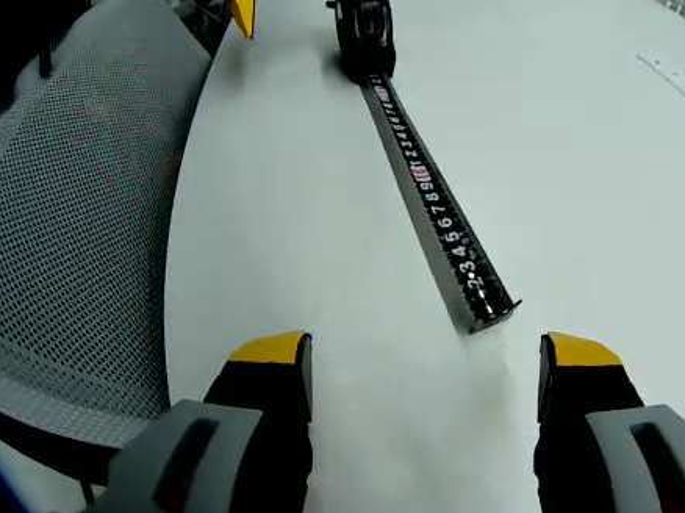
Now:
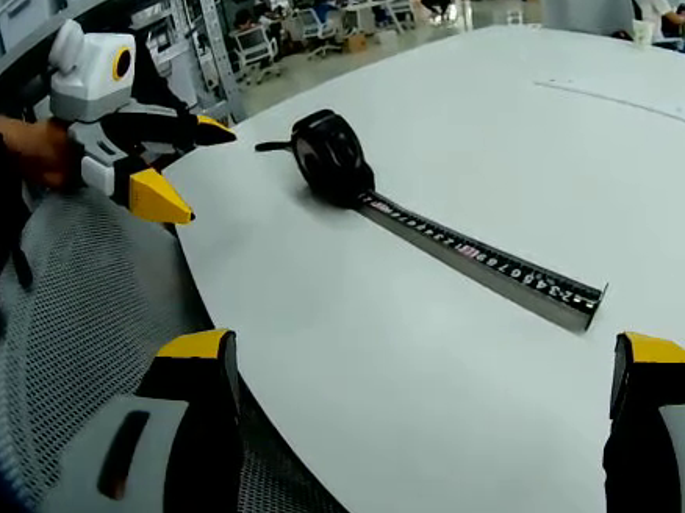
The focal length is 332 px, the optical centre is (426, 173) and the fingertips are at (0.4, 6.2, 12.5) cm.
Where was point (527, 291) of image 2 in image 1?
[439, 250]
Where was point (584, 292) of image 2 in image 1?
[494, 291]
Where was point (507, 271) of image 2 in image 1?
[438, 215]
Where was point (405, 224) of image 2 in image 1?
[389, 118]
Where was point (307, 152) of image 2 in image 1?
[339, 15]
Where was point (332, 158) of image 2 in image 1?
[354, 27]
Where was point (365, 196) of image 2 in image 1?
[376, 77]
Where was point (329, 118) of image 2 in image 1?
out of view
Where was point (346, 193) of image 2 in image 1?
[359, 67]
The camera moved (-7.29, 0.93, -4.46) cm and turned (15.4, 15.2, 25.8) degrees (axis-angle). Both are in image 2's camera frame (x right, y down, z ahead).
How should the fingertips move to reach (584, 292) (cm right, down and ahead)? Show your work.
In image 1: (494, 291)
Lens distortion: too large to triangulate
Estimated depth ≈ 18.4 cm
Right of the camera ≈ 10.0 cm
Down from the camera ≈ 7.6 cm
From the fingertips = (right, down, depth) - fingertips = (10.0, 7.6, 18.4) - (0.4, 6.2, 12.5) = (9.6, 1.4, 5.9) cm
Would closing now pinch that exact spot? no
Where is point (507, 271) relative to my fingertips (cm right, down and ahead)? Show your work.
In image 1: (438, 215)
Lens distortion: small
With the camera's turn undone = (438, 215) rotated by (-15.4, -15.2, -25.8) degrees = (389, 320)
Disparity in x = 389 - 507 = -118 px
Pixels from centre = 389 - 426 = -37 px
Depth = (focal length * move right - pixels from centre * move ahead) / disparity = (332 * (-7.29) - (-37) * (-4.46)) / (-118) = (-2420.28 - 165.02) / (-118) = -2585.3 / (-118) = 21.9 cm
Right of the camera ≈ 5.6 cm
Down from the camera ≈ 6.8 cm
From the fingertips = (right, down, depth) - fingertips = (5.6, 6.8, 21.9) - (0.4, 6.2, 12.5) = (5.2, 0.6, 9.4) cm
Would closing now pinch that exact spot? no
